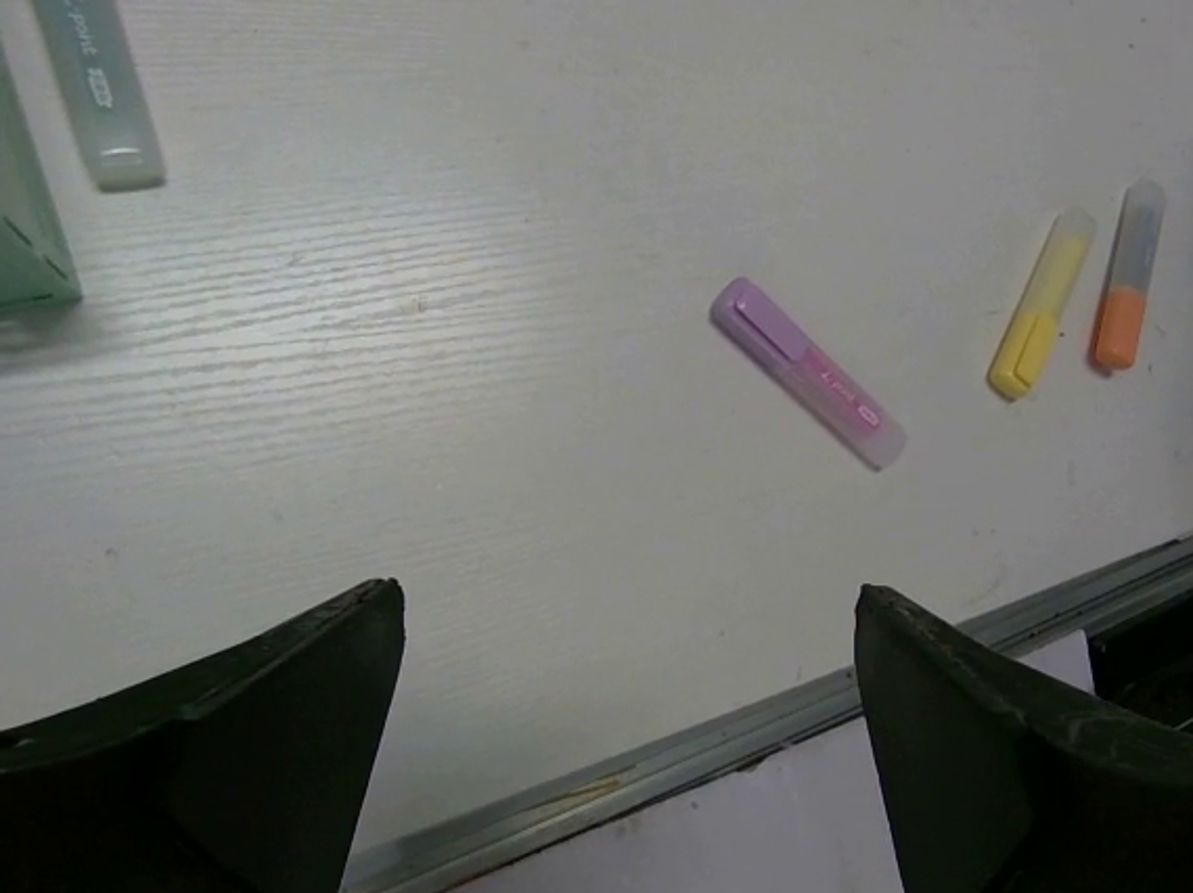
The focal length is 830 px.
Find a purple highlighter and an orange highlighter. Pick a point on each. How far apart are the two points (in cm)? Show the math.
Purple highlighter: pixel (746, 314), depth ≈ 36.5 cm
Orange highlighter: pixel (1141, 218), depth ≈ 47.9 cm
Gap across the image ≈ 26.1 cm
Depth gap = 47.9 - 36.5 = 11.4 cm
Distance = √(gap across the image² + depth gap²) = √(26.1² + 11.4²) = 28.5 cm
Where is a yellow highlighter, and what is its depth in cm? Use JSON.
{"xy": [1020, 360], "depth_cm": 43.2}
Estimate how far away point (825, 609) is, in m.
0.396
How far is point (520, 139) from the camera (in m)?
0.341
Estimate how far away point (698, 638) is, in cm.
36.9
